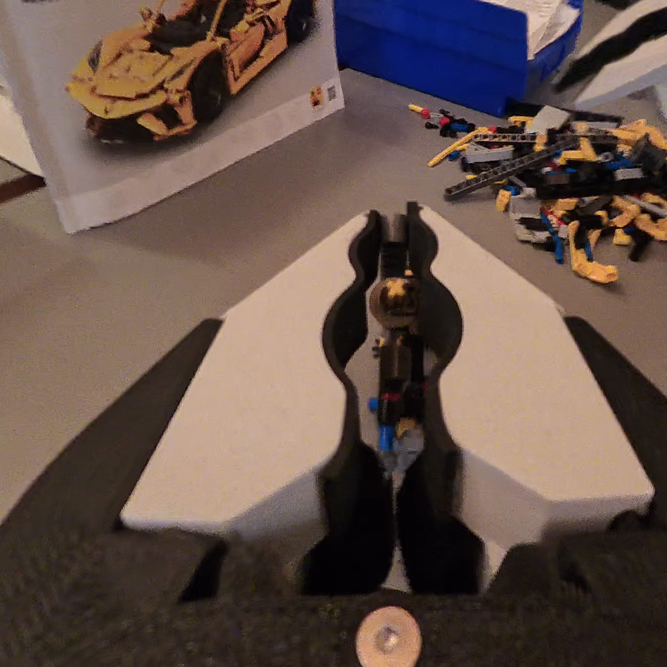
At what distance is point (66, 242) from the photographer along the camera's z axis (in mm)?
340

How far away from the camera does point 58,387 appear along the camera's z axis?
0.887 ft

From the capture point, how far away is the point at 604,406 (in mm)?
76

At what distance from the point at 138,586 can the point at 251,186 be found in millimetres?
355

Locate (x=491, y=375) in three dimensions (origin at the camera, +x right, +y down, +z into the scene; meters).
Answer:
(0.025, 0.005, 0.083)

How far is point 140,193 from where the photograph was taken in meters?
0.358

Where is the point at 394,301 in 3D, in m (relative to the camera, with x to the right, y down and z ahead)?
(0.016, -0.009, 0.133)

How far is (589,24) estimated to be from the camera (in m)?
0.770

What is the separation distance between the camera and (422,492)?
23.5 centimetres

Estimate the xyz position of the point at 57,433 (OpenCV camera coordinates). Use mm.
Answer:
(-114, 38, 255)

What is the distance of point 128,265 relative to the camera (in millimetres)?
328

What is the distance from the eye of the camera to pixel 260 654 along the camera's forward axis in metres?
0.054

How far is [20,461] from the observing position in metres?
0.246
